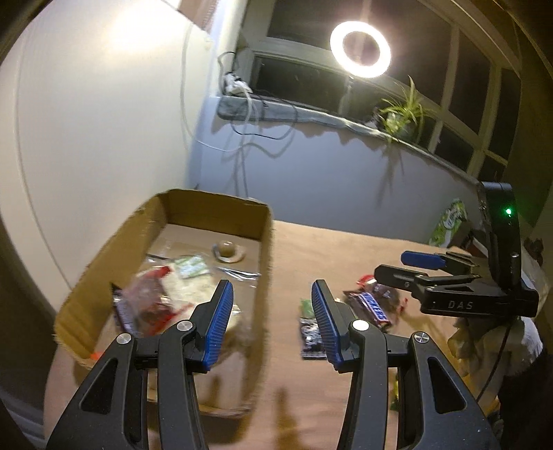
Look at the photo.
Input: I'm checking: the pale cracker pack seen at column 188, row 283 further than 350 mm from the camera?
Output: no
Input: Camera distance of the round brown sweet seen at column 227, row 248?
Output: 271 mm
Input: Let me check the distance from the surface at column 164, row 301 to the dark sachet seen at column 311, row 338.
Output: 150 mm
